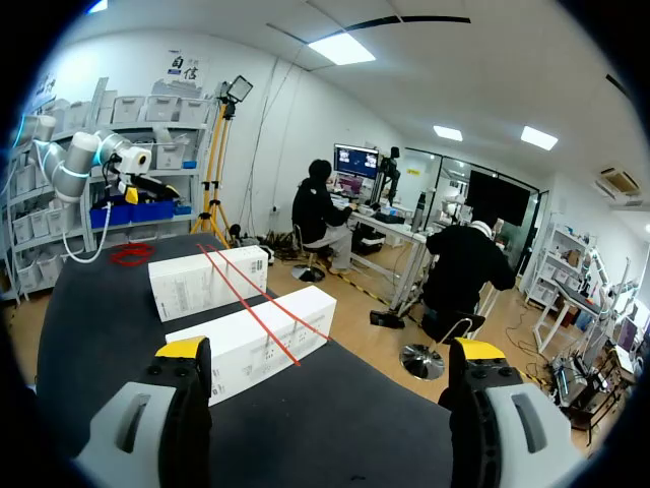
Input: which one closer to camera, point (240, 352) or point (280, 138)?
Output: point (240, 352)
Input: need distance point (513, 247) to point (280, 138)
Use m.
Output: 5.68
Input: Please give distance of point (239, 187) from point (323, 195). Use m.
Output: 1.31
